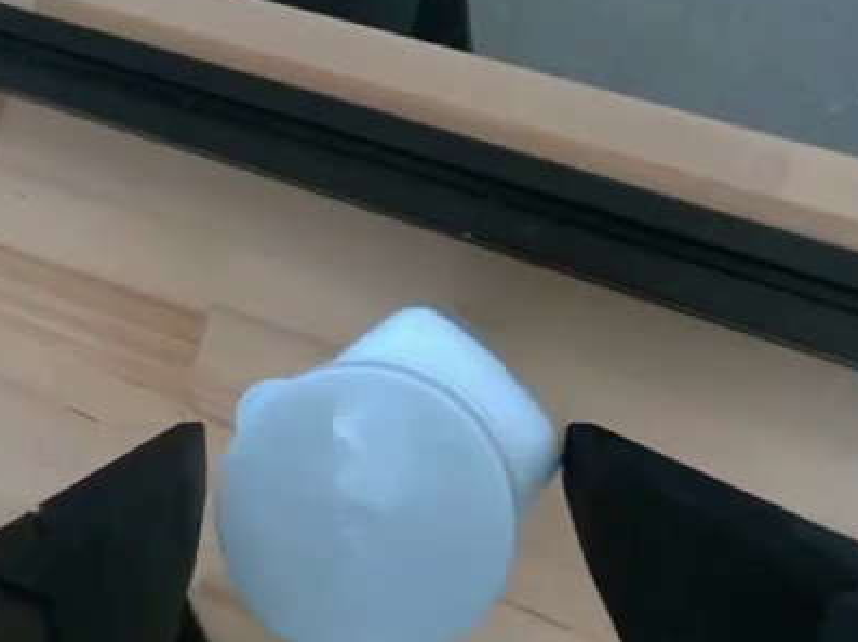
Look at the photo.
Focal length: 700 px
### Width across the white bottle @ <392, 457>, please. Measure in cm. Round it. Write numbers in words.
Five centimetres

